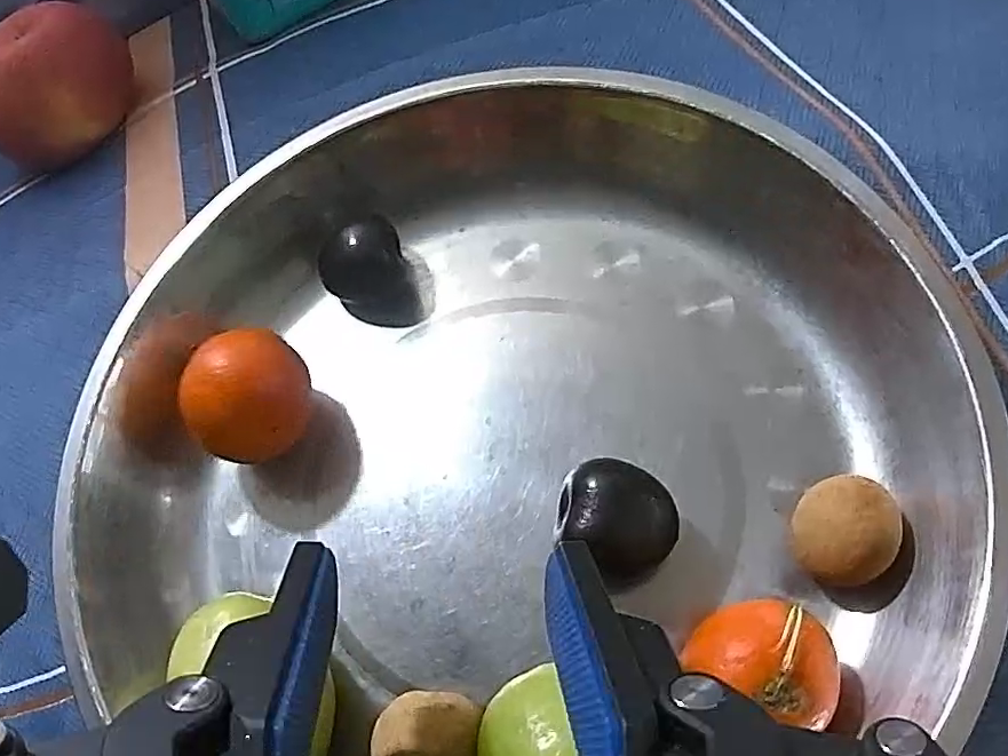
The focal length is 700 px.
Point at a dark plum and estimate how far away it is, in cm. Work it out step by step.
Pixel: (365, 267)
Endpoints: (318, 276), (402, 251)
Size in pixels = √((402 − 318)² + (276 − 251)²) = 88 px
Actual size ≈ 2.6 cm
Distance from the camera = focal length × actual size / size in pixels = 700 × 2.6 / 88 = 20.7 cm
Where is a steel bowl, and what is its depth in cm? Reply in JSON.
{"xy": [554, 86], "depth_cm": 18.9}
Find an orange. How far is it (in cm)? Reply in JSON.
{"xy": [245, 395], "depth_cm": 17.0}
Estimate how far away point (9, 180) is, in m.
0.296
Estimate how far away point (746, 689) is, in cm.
11.6
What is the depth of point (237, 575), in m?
0.183
